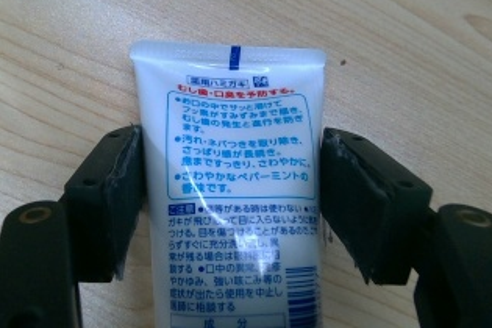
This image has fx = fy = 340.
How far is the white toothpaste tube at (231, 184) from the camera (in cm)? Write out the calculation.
Actual size: about 4.2 cm
Edge pixels: (147, 184), (319, 184)
Size in pixels = 319 - 147 = 172 px
Distance = focal length * actual size / size in pixels = 340 * 4.2 / 172 = 8.3 cm
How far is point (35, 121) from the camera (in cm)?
10.8
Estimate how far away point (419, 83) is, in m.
0.120
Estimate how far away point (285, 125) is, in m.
0.096
